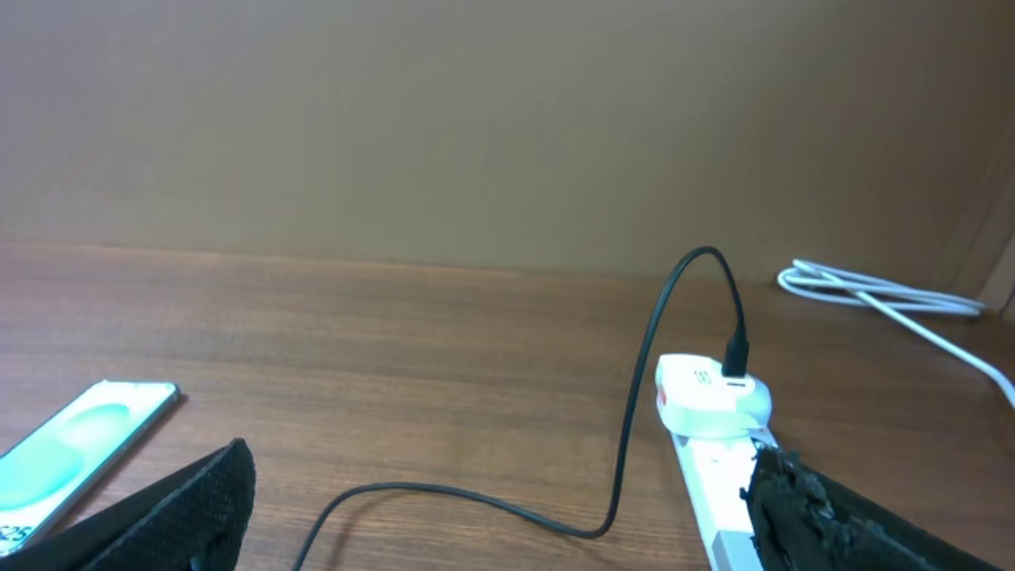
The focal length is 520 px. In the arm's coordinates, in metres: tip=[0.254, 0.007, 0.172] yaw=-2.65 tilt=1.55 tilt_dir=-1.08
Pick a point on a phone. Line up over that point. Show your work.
Phone: at (61, 459)
Where the gripper would land: below the image
Offset right in the image ~ -0.273 m
Offset up in the image ~ 0.171 m
Image right, in the arm's axes = (cos(yaw), sin(yaw)) = (cos(-2.65), sin(-2.65)) = (-0.882, -0.472)
Image up, in the arm's axes = (-sin(yaw), cos(yaw)) = (0.472, -0.882)
Move = offset right * image right + offset up * image up = -0.273 * (-0.882, -0.472) + 0.171 * (0.472, -0.882) = (0.321, -0.022) m
Goal = tip + move = (0.254, 0.007) + (0.321, -0.022) = (0.575, -0.015) m
Distance to move = sqrt(0.321**2 + (-0.022)**2) = 0.322 m
Already lined up (within 0.02 m)? 0.322 >= 0.02, so no
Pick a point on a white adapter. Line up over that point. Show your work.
White adapter: at (714, 405)
Where the gripper would land: below the image
Offset right in the image ~ 0.142 m
Offset up in the image ~ 0.195 m
Image right, in the arm's axes = (cos(yaw), sin(yaw)) = (cos(-2.65), sin(-2.65)) = (-0.882, -0.472)
Image up, in the arm's axes = (-sin(yaw), cos(yaw)) = (0.472, -0.882)
Move = offset right * image right + offset up * image up = 0.142 * (-0.882, -0.472) + 0.195 * (0.472, -0.882) = (-0.033, -0.239) m
Goal = tip + move = (0.254, 0.007) + (-0.033, -0.239) = (0.221, -0.232) m
Distance to move = sqrt((-0.033)**2 + (-0.239)**2) = 0.241 m
Already lined up (within 0.02 m)? 0.241 >= 0.02, so no
